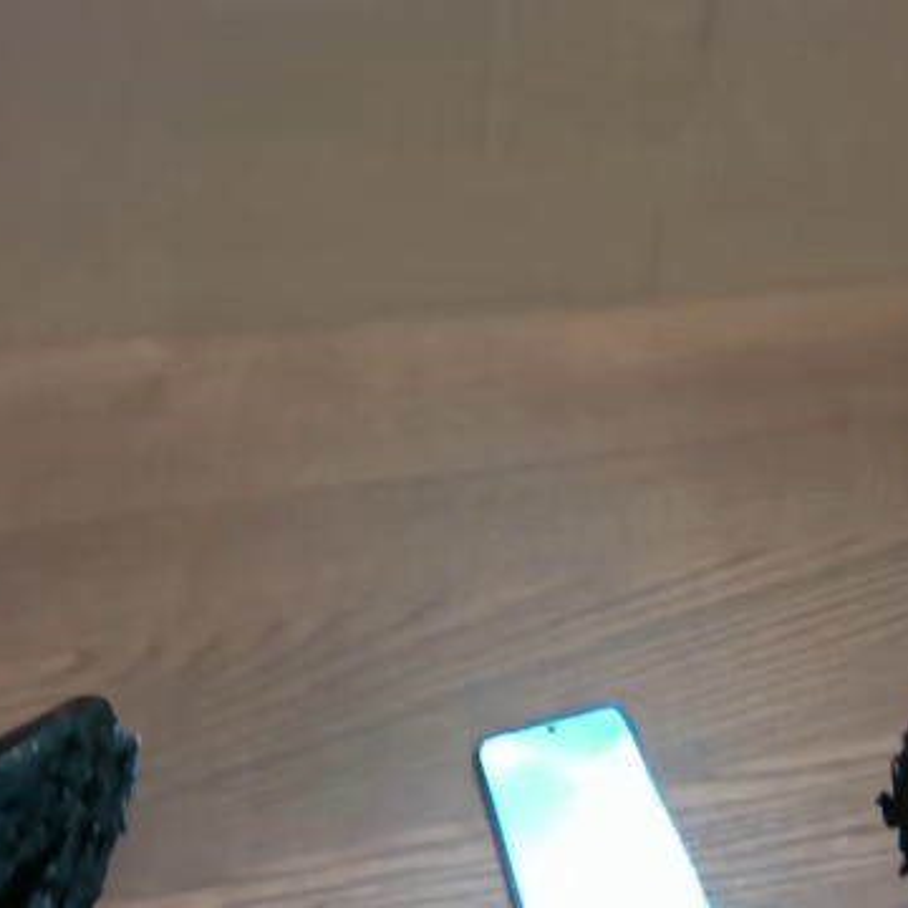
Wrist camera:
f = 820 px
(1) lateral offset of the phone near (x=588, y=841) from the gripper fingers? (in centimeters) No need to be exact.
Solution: 3 cm to the right
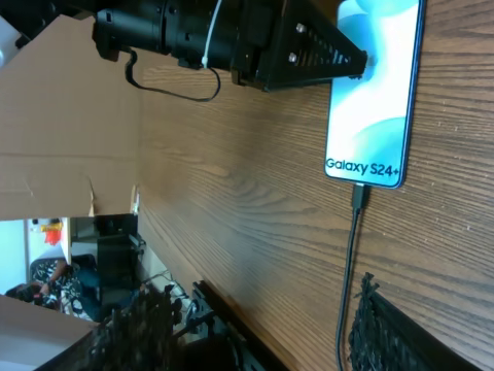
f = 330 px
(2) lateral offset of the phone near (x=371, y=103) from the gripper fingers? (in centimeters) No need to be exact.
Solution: 9 cm to the right
